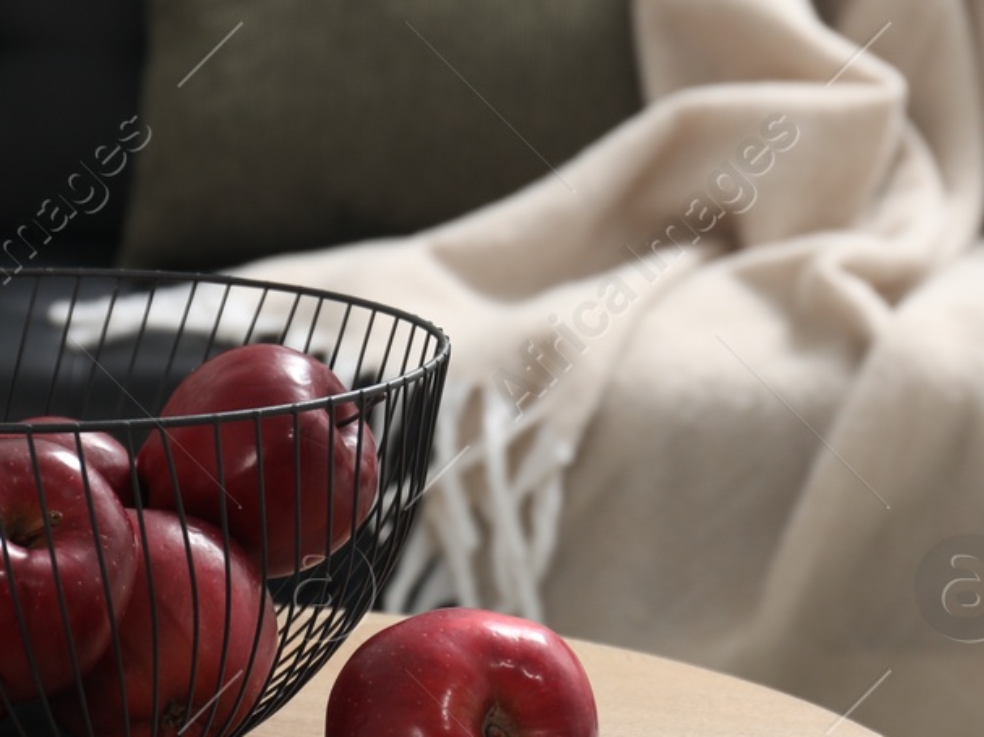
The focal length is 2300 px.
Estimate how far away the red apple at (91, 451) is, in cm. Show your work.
Endpoints: (28, 419), (137, 502)
True size: about 4.0 cm
Size in the image = sqrt((137 - 28)^2 + (502 - 419)^2) = 137 px
Distance = focal length * true size / size in the image = 2300 * 4.0 / 137 = 67.2 cm
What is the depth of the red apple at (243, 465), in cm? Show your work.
Endpoints: (171, 395), (369, 512)
True size: about 6.8 cm
Size in the image = sqrt((369 - 171)^2 + (512 - 395)^2) = 230 px
Distance = focal length * true size / size in the image = 2300 * 6.8 / 230 = 68.0 cm
